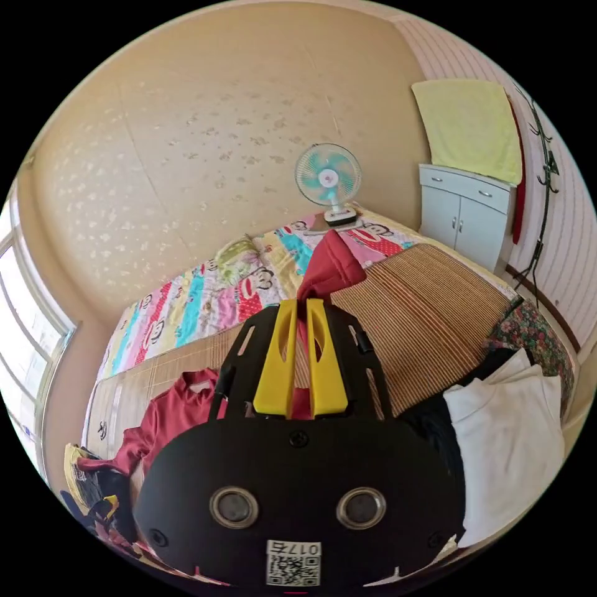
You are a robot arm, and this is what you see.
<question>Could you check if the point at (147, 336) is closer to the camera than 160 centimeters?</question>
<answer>yep</answer>
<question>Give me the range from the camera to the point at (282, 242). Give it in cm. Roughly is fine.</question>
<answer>~104 centimeters</answer>
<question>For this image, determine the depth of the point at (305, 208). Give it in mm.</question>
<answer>~1194 millimeters</answer>
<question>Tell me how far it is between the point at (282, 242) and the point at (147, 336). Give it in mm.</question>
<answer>~1015 millimeters</answer>
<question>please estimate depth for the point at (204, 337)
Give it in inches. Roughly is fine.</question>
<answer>~26 inches</answer>
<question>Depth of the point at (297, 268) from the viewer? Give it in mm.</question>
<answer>~807 millimeters</answer>
